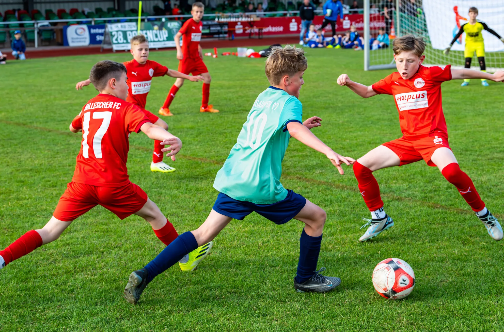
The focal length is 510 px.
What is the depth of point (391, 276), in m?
3.236
